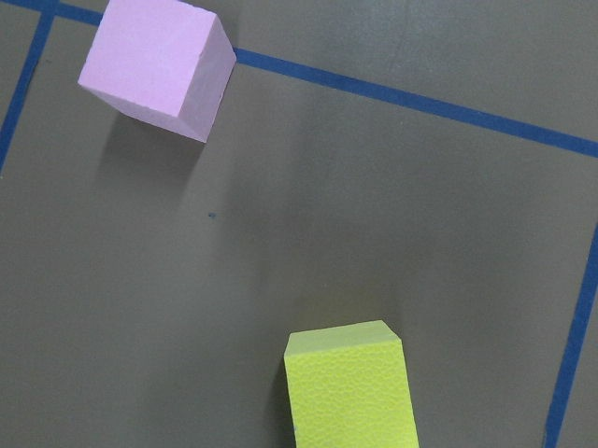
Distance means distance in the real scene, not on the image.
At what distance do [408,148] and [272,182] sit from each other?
0.09 metres

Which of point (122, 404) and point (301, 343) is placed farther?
point (122, 404)

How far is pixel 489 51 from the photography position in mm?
288

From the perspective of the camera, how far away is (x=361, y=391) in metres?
0.22

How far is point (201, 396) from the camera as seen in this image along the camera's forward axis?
0.932 feet

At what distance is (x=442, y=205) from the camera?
0.28m

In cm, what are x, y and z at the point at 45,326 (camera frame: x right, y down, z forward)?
(-17.2, 7.0, 29.1)

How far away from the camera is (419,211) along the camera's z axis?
0.28 m

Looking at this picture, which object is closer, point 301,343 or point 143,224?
point 301,343

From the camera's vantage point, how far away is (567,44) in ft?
0.94

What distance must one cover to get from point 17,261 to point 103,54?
0.16m

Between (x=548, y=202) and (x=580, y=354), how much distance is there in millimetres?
100

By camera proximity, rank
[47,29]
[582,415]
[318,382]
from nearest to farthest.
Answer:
[318,382] < [582,415] < [47,29]

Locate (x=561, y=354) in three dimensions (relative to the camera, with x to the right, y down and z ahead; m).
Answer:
(0.168, 0.085, 0.275)

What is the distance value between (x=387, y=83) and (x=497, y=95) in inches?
2.88

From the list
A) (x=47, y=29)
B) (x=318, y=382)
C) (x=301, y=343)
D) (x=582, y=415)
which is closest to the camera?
(x=318, y=382)

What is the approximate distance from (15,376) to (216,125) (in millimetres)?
218

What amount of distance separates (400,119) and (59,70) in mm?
239

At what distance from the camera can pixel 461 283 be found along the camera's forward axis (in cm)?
28.1

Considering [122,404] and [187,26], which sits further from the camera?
[122,404]

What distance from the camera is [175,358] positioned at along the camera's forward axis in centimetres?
28.6

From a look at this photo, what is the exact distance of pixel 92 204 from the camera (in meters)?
0.29

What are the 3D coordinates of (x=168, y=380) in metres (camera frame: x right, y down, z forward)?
(-0.086, 0.105, 0.285)
